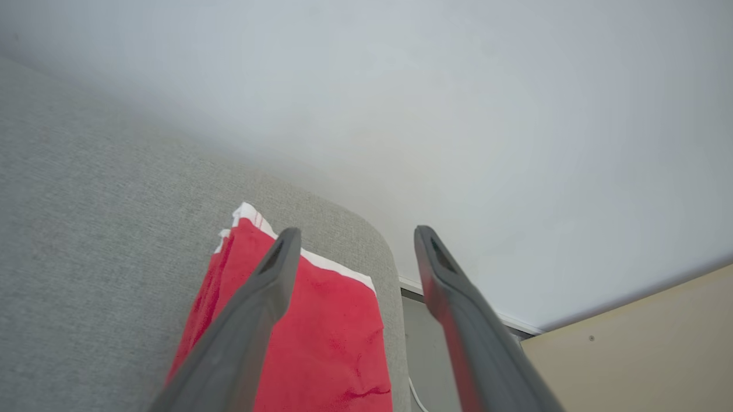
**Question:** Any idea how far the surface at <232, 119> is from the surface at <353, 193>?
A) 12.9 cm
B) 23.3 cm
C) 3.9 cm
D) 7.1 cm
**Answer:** B

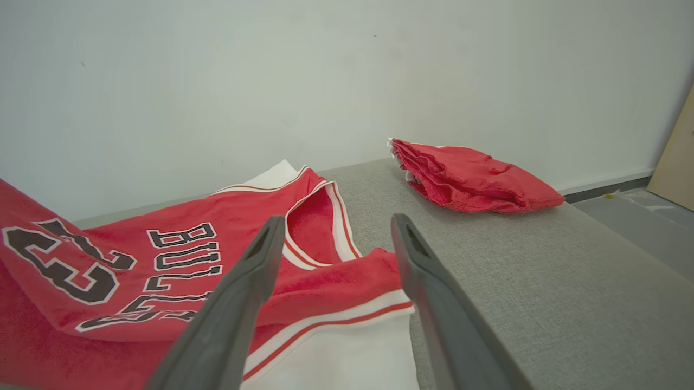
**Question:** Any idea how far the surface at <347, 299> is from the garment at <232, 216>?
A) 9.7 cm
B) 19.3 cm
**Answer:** B

